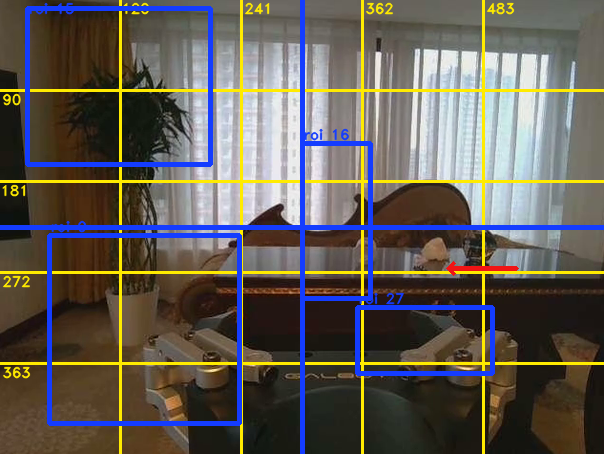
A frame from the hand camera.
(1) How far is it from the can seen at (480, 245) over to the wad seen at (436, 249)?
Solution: They're about 0.13 metres apart.
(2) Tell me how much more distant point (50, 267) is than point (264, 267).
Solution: Estimated 1.83 metres.
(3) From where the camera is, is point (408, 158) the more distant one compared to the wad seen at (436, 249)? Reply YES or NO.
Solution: YES
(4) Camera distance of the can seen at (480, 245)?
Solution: It's about 1.16 metres away.
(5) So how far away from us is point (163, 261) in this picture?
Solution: Point (163, 261) sits about 3.24 metres away.
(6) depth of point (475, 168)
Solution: Estimated at 3.30 metres.
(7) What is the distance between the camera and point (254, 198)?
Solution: It's roughly 3.20 metres from the lens.
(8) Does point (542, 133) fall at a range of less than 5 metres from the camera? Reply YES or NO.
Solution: YES
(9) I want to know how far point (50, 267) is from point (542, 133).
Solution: It comes to 4.25 metres.
